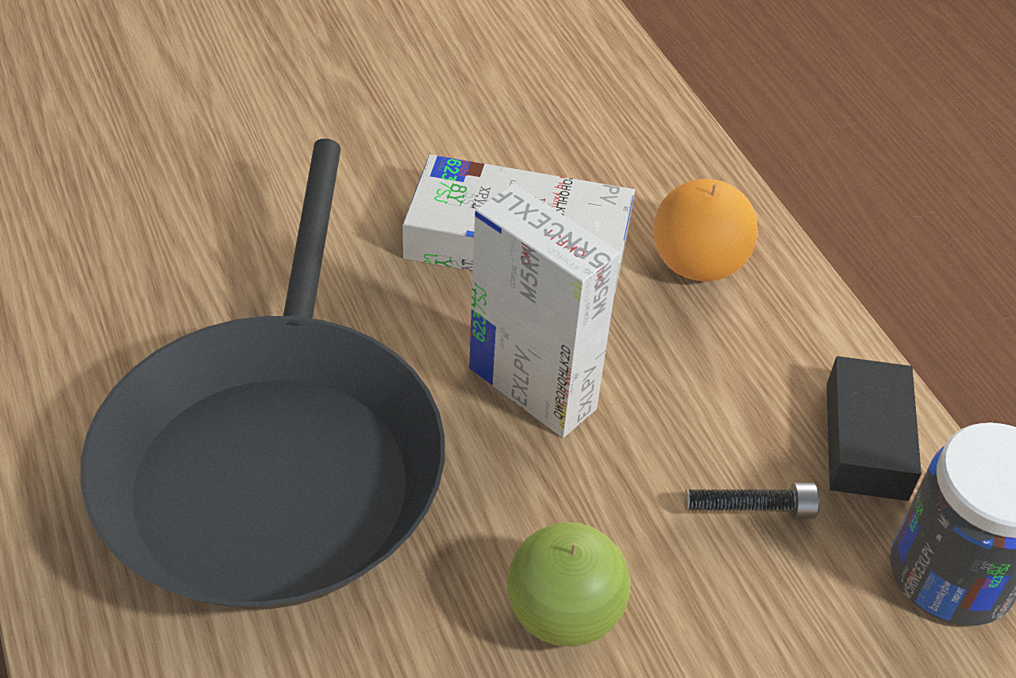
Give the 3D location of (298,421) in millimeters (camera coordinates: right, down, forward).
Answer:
(-150, 59, 964)

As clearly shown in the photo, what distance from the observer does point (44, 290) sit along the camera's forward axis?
1.043m

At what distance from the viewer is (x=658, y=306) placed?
1061 millimetres

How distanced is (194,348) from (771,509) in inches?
16.58

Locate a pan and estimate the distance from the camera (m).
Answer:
(265, 448), 0.947 m

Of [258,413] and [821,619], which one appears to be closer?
[821,619]

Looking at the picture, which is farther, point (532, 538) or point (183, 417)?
point (183, 417)

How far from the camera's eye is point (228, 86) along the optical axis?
1.219 meters

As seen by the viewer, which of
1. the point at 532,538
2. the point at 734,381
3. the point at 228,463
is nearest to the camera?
the point at 532,538

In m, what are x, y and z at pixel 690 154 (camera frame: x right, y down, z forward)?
(0.161, -0.163, 1.186)

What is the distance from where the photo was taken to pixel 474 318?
0.965m

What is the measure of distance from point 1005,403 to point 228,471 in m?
1.432

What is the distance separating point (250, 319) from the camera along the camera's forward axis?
0.972 m

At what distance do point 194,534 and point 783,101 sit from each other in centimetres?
182.3

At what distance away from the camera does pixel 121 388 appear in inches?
36.52

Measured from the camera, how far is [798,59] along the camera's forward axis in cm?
256.2

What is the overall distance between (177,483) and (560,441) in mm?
270

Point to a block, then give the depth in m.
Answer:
(872, 429), 0.947 m

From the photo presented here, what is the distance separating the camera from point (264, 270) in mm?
1068
